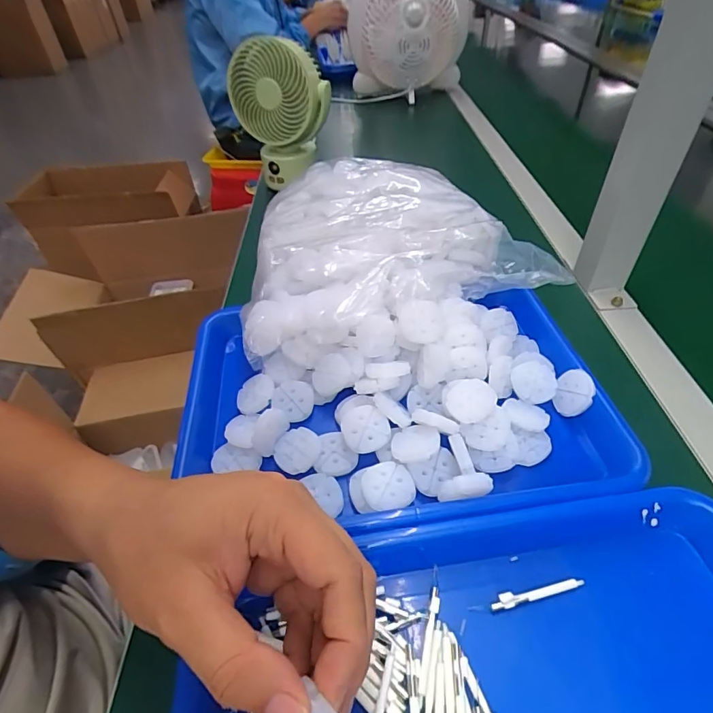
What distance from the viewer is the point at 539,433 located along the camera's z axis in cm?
33.8

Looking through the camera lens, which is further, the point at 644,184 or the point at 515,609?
the point at 644,184

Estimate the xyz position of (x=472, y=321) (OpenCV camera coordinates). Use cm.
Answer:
(10.0, -3.0, 37.8)

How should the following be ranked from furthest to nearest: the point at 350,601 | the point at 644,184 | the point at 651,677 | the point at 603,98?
the point at 603,98 > the point at 644,184 > the point at 651,677 > the point at 350,601

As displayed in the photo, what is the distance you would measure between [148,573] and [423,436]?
20.0 centimetres

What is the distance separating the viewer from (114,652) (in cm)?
35.4

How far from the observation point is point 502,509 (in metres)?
0.28

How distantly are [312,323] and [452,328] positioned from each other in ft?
0.39

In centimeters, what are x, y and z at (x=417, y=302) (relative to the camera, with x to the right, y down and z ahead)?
(5.1, -4.5, 36.4)

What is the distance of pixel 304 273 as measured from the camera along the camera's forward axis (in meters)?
0.43

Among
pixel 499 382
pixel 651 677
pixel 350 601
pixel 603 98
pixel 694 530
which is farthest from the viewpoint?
pixel 603 98

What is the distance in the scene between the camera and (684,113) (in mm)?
370

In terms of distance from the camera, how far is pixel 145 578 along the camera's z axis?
0.610 ft

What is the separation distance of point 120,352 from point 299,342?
28.72 inches

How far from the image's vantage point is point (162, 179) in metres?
1.25

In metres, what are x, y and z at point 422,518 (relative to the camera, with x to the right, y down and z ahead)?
(0.042, 0.104, 0.280)

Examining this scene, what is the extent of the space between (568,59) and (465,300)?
2.21 m

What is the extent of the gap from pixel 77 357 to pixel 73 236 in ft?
1.37

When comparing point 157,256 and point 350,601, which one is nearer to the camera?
point 350,601

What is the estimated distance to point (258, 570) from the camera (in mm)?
222

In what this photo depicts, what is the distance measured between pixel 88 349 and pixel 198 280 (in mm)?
353

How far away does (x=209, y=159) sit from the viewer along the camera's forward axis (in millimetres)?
1219

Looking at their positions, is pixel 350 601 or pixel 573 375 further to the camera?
pixel 573 375
